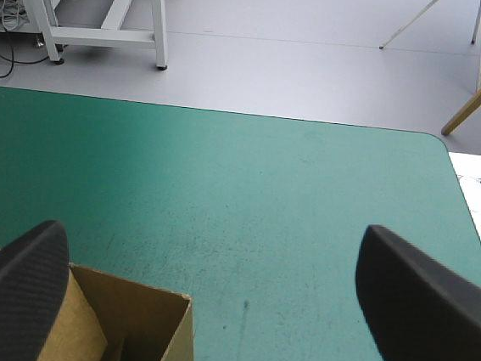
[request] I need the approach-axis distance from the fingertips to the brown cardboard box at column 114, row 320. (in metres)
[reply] Roughly 0.217 m
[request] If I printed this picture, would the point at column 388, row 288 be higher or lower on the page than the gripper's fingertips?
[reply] Lower
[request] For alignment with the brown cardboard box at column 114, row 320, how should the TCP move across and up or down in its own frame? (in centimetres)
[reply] Left: 9.3 cm, down: 23.3 cm
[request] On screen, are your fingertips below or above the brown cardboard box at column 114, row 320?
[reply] Above
